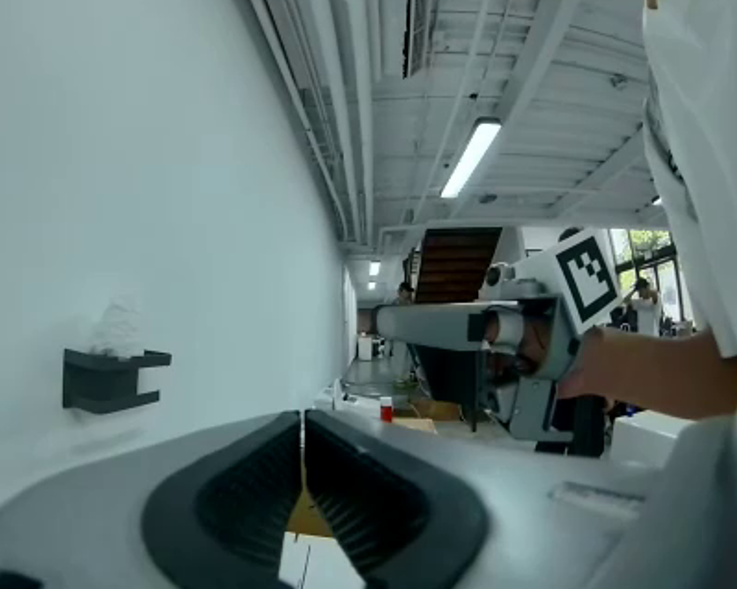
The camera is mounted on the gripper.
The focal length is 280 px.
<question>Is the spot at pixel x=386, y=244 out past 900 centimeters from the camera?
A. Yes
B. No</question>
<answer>B.</answer>
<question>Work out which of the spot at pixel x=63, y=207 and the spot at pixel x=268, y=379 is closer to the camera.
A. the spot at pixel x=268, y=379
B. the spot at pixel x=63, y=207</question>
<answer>B.</answer>
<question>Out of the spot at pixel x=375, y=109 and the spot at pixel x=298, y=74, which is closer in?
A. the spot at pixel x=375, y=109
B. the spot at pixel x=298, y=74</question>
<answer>B.</answer>
